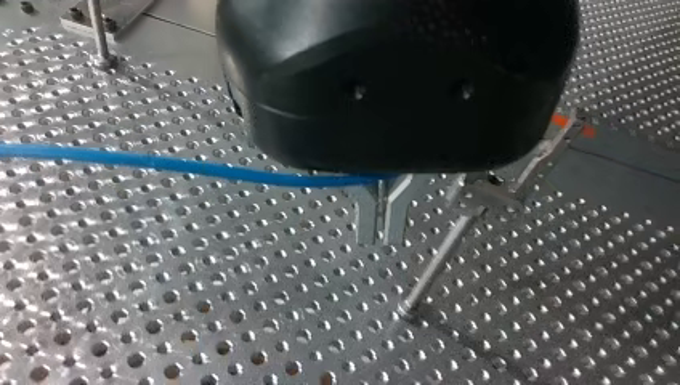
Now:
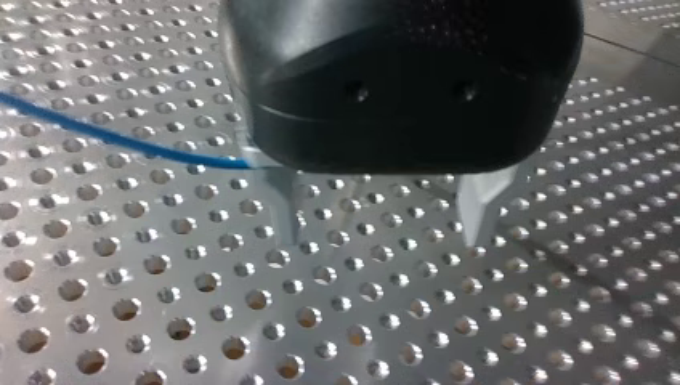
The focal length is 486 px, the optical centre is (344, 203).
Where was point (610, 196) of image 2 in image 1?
[601, 327]
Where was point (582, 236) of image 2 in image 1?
[581, 372]
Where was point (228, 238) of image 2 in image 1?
out of view
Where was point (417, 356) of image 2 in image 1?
out of view
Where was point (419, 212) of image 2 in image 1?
[455, 365]
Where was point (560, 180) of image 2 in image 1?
[561, 317]
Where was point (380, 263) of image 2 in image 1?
out of view
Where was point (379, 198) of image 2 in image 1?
[423, 356]
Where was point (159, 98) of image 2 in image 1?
[244, 279]
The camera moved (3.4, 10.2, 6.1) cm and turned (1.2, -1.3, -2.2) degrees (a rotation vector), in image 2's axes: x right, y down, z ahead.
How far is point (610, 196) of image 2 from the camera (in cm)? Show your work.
Match in image 1: (601, 327)
Lens distortion: small
With the camera's turn undone = (601, 327) rotated by (-1.2, 1.3, 2.2) degrees = (612, 350)
Parallax in y = 350 - 196 = 154 px
Pixels from centre = 350 - 203 = 147 px
Depth = (focal length * move down - pixels from centre * move ahead) / parallax = (486 * 10.2 - 147 * 6.1) / 154 = (4957.2 - 896.7) / 154 = 4060.5 / 154 = 26.4 cm
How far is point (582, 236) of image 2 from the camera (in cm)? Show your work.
Match in image 1: (581, 372)
Lens distortion: small
With the camera's turn undone = (581, 372) rotated by (-1.2, 1.3, 2.2) degrees = (590, 395)
Parallax in y = 395 - 236 = 159 px
Pixels from centre = 395 - 203 = 192 px
Depth = (focal length * move down - pixels from centre * move ahead) / parallax = (486 * 10.2 - 192 * 6.1) / 159 = (4957.2 - 1171.2) / 159 = 3786 / 159 = 23.8 cm
